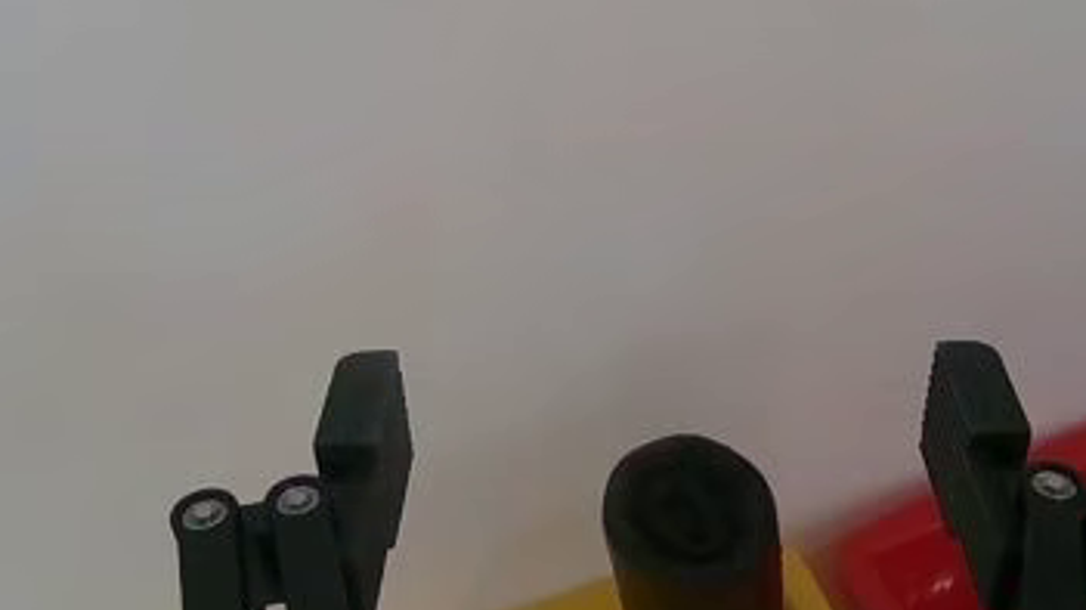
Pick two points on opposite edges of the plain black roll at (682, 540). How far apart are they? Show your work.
Physical size ≈ 4.1 cm
Opposite edges: (608, 545), (778, 535)
Size in the image = √((778 − 608)² + (545 − 535)²) = 170 px
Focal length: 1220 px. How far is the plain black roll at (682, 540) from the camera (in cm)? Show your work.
Depth = focal length × physical size ÷ size in the image = 1220 × 4.1 ÷ 170 = 29.4 cm
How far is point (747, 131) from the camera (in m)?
0.31
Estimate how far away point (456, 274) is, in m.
0.31
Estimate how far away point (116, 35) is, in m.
0.25
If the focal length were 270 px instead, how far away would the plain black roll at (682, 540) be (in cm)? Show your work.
Depth = focal length × physical size ÷ size in the image = 270 × 4.1 ÷ 170 = 6.5 cm
